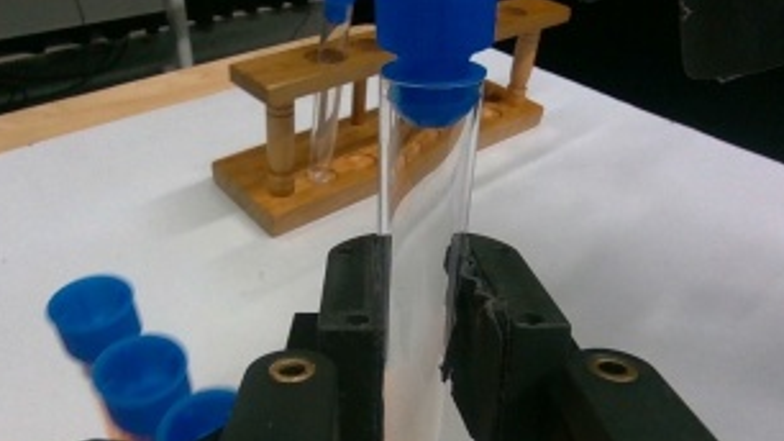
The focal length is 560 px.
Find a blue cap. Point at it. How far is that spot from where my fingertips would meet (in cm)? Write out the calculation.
Where the fingertips would meet: at (413, 302), depth ≈ 11.4 cm
Blue cap: at (137, 373), depth ≈ 9.9 cm
Ahead = object depth − fingertip depth = 9.9 − 11.4 = -1.5 cm
Right of the fingertips ≈ -5.0 cm
Down from the fingertips ≈ 1.2 cm
Straight-line distance = √(ahead² + right² + down²) = √((-1.5)² + (-5.0)² + 1.2²) = 5.4 cm
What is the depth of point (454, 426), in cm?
22.5
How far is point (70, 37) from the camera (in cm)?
195.8
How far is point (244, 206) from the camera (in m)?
0.319
